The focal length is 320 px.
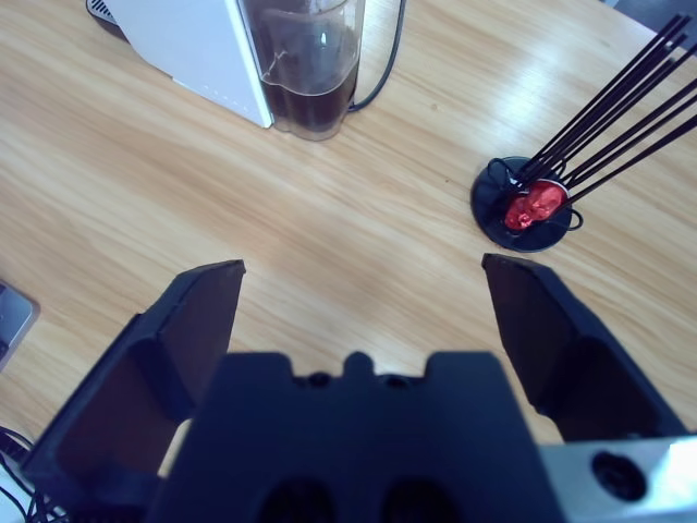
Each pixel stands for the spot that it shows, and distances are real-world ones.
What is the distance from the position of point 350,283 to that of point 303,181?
0.400ft

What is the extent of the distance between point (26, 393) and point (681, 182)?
2.417ft

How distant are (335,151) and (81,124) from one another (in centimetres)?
27.5

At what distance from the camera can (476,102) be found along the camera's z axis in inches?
15.03

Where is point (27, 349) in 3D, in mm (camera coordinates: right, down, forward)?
(-308, 67, 292)

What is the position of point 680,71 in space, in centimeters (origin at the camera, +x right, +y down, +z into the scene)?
(44.2, -28.2, 41.8)

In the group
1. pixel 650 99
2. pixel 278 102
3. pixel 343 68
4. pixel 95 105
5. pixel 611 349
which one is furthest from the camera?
pixel 650 99

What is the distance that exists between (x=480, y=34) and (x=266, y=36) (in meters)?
0.303

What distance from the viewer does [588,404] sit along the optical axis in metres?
0.072

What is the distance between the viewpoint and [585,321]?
0.073 m

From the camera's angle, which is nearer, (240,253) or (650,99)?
(240,253)

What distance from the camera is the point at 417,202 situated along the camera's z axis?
351 millimetres

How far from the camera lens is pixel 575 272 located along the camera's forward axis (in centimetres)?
34.8

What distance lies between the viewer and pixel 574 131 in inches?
9.79

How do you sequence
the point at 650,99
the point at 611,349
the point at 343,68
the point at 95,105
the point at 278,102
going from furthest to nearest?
the point at 650,99, the point at 95,105, the point at 278,102, the point at 343,68, the point at 611,349

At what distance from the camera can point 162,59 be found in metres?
0.333

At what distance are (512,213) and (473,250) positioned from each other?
53mm

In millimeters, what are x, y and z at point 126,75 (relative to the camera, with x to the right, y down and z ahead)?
(-259, -225, 355)

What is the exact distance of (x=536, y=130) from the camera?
38.0 cm

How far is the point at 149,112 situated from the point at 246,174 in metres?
0.129

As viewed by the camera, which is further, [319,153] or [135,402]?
[319,153]

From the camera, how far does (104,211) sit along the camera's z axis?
323mm
